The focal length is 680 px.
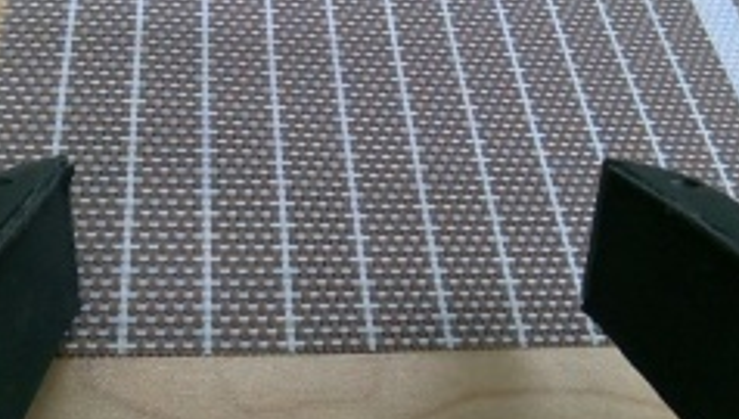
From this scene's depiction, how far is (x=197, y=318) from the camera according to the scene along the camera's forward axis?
104mm

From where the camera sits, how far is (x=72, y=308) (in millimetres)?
97

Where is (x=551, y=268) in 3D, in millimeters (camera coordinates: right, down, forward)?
(31, 10, 125)

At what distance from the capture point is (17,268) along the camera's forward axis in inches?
2.75

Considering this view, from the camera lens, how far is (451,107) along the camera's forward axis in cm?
13.5

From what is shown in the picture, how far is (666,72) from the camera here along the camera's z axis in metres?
0.154

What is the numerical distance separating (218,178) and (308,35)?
3.8 centimetres

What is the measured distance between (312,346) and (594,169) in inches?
2.64

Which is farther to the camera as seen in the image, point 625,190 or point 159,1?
point 159,1

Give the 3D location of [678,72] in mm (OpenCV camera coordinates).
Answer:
(66, -30, 155)

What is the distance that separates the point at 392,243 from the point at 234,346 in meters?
0.033

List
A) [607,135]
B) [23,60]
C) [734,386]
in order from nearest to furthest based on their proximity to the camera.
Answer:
[734,386]
[23,60]
[607,135]

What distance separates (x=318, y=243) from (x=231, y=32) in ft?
0.153

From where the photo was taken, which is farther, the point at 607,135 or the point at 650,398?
the point at 607,135

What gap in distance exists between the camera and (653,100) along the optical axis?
0.149 meters

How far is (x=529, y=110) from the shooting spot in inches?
5.49

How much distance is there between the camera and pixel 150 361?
99mm

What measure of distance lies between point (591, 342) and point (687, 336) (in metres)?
0.039

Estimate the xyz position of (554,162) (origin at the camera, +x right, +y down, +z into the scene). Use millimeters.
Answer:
(35, -9, 135)

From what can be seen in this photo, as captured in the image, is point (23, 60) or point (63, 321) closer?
point (63, 321)

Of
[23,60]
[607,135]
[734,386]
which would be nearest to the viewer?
[734,386]

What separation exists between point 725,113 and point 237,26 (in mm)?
105

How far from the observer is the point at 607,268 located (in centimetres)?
9.7
